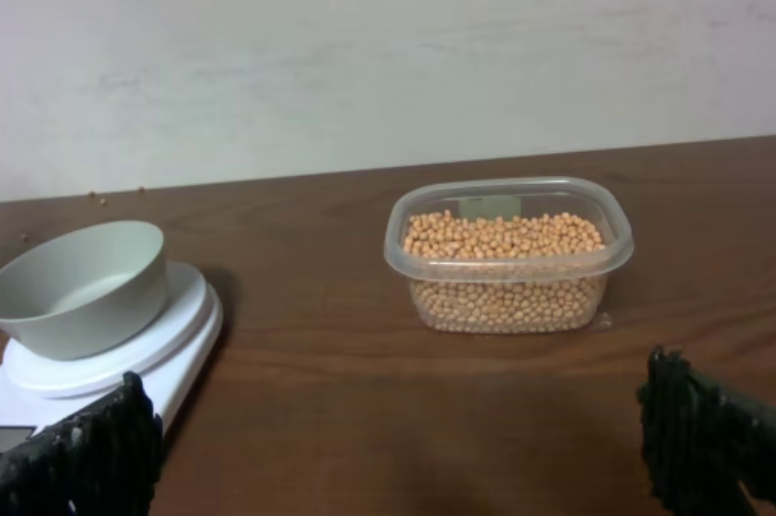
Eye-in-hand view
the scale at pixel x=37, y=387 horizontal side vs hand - left
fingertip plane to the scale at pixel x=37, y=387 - 17cm
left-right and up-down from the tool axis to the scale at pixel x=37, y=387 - left 22cm and down 14cm
